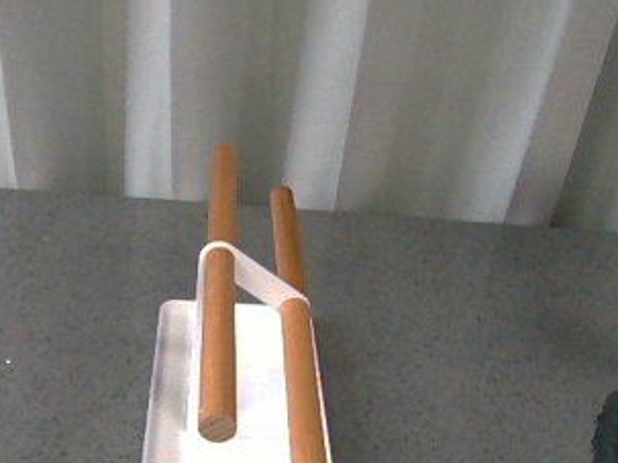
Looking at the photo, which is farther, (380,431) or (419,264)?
(419,264)

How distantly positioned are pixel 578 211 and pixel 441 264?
19.2cm

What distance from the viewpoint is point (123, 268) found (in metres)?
0.621

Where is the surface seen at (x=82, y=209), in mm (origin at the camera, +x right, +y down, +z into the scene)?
(-199, -20, 698)

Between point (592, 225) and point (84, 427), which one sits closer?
point (84, 427)

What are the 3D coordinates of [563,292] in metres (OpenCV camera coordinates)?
(0.197, 0.049, 0.675)

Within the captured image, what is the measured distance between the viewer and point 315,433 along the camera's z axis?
32.5 cm

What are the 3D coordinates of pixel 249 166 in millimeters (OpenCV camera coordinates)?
(-55, -60, 748)

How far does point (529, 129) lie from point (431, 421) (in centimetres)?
30.1

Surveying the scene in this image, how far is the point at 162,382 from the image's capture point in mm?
509

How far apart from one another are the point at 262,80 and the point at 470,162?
202 mm

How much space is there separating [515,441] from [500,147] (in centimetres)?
30.3

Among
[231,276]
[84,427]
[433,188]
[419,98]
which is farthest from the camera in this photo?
[433,188]

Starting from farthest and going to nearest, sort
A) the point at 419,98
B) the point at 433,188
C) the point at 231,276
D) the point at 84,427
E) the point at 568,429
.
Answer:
the point at 433,188
the point at 419,98
the point at 568,429
the point at 84,427
the point at 231,276

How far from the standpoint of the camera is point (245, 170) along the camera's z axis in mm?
749

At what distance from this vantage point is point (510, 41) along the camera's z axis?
2.284 ft

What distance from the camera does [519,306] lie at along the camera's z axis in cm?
64.8

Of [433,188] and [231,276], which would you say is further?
[433,188]

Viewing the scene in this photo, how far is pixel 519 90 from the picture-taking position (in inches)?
27.90

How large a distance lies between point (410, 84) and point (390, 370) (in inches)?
10.37

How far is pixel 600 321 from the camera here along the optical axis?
646 millimetres

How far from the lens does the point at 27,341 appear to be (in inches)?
20.80

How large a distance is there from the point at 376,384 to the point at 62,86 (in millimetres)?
371
